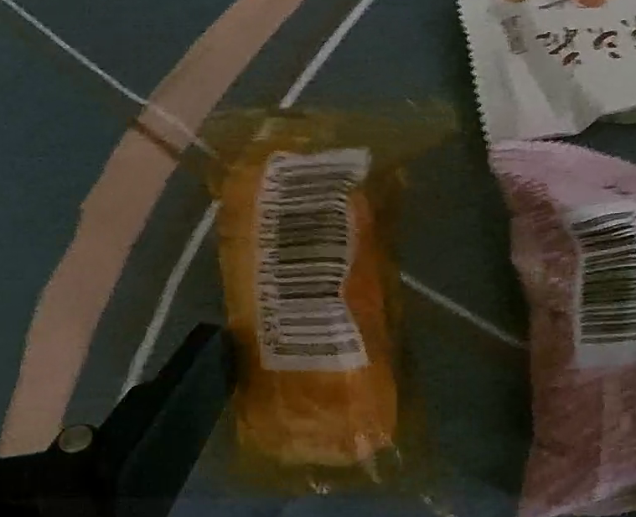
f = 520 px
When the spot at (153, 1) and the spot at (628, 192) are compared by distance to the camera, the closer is the spot at (628, 192).
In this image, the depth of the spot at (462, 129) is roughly 150 millimetres.
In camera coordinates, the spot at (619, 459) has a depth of 101 millimetres.
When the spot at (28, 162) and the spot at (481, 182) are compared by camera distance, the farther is the spot at (28, 162).
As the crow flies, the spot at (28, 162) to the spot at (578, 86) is 197 millimetres.
